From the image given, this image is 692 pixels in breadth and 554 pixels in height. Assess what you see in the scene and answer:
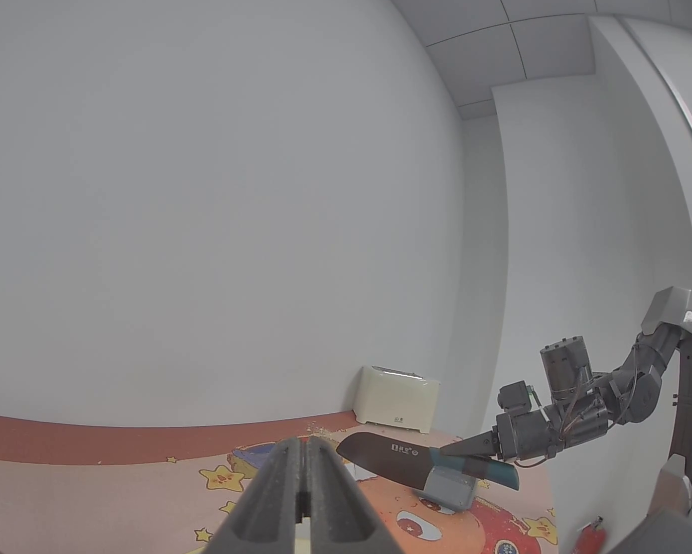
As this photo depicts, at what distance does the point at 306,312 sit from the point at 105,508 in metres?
0.531

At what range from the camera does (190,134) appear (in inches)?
15.41

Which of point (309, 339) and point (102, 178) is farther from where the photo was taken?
point (309, 339)

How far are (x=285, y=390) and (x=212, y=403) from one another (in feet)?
0.611

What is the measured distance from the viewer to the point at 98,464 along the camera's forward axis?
0.177 meters

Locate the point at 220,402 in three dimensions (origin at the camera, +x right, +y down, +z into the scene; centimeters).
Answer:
(-24.0, 24.4, 43.1)

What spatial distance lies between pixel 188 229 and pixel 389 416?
697mm

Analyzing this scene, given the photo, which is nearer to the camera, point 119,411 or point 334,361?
point 119,411

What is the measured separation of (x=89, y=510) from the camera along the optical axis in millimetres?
110

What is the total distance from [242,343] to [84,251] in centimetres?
32.9

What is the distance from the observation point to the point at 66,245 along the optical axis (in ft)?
0.783

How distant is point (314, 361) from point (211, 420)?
0.296 metres

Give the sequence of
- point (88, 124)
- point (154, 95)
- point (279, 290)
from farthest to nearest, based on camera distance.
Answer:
point (279, 290)
point (154, 95)
point (88, 124)

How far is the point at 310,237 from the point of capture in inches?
24.54

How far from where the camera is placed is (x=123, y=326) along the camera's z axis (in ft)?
0.994

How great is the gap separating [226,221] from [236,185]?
0.079 meters

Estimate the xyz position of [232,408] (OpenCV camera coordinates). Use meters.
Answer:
(-0.224, 0.265, 0.450)

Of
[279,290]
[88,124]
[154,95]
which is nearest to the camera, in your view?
[88,124]

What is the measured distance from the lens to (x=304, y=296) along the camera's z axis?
609mm

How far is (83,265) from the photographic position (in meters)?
0.258

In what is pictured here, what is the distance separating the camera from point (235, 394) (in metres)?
0.458

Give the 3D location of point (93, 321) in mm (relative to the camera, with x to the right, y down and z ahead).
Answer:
(-368, 57, 266)

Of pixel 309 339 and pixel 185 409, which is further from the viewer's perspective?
pixel 309 339
